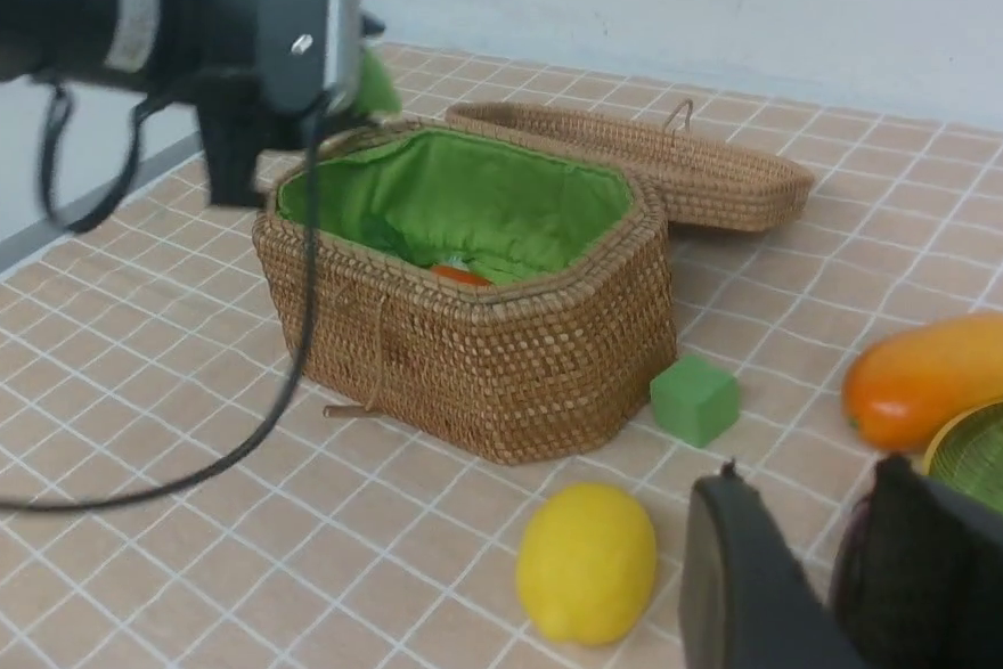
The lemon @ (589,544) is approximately 6.7 centimetres in width.
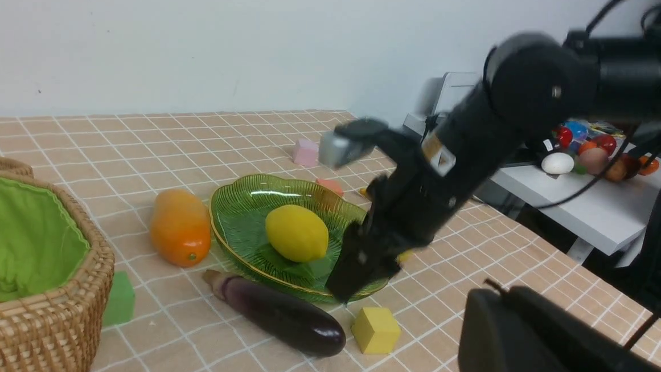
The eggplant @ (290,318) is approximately 4.0 centimetres in width.
